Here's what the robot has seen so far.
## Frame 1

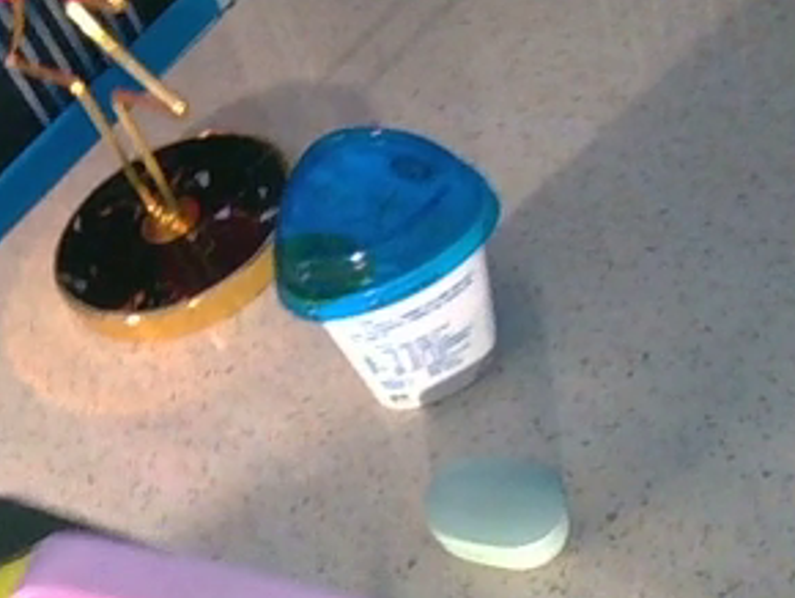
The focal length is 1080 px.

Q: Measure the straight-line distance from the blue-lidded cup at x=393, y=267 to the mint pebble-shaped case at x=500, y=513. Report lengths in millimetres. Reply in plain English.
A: Best guess: 108 mm.
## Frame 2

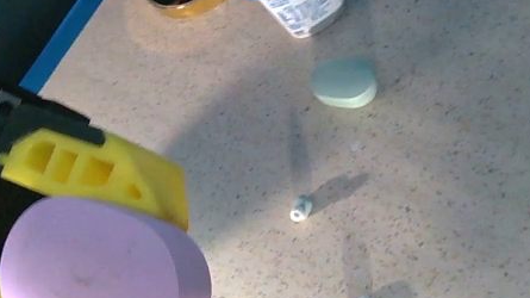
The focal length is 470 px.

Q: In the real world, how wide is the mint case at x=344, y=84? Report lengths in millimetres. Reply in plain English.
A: Maybe 59 mm.
